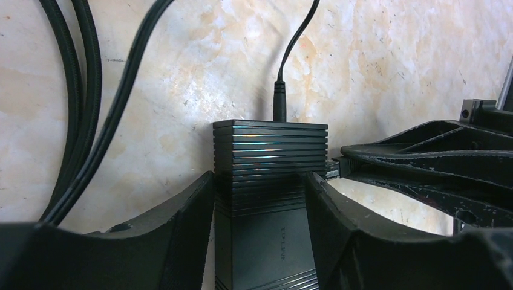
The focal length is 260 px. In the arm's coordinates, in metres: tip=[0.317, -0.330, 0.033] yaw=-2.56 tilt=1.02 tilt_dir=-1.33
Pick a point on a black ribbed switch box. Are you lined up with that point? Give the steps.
Black ribbed switch box: pixel (266, 151)
Going straight down, the gripper lands at: (260, 178)
Error right in the image ~ -0.002 m
Error up in the image ~ 0.016 m
Image right, in the arm's axes = (cos(yaw), sin(yaw)) = (cos(-2.56), sin(-2.56)) = (-0.836, -0.549)
Image up, in the arm's axes = (-sin(yaw), cos(yaw)) = (0.549, -0.836)
Move = error right * image right + error up * image up = -0.002 * (-0.836, -0.549) + 0.016 * (0.549, -0.836) = (0.010, -0.012) m
Goal = tip + move = (0.317, -0.330) + (0.010, -0.012) = (0.327, -0.342) m
Distance to move = sqrt(0.010**2 + (-0.012)**2) = 0.016 m
Lined up (within 0.02 m)? 0.016 < 0.02, so yes
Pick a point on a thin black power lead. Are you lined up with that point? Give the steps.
Thin black power lead: pixel (280, 95)
Going straight down, the gripper lands at: (260, 178)
Error right in the image ~ 0.015 m
Error up in the image ~ 0.051 m
Image right, in the arm's axes = (cos(yaw), sin(yaw)) = (cos(-2.56), sin(-2.56)) = (-0.836, -0.549)
Image up, in the arm's axes = (-sin(yaw), cos(yaw)) = (0.549, -0.836)
Move = error right * image right + error up * image up = 0.015 * (-0.836, -0.549) + 0.051 * (0.549, -0.836) = (0.015, -0.051) m
Goal = tip + move = (0.317, -0.330) + (0.015, -0.051) = (0.332, -0.381) m
Distance to move = sqrt(0.015**2 + (-0.051)**2) = 0.053 m
Lined up (within 0.02 m)? 0.053 >= 0.02, so no
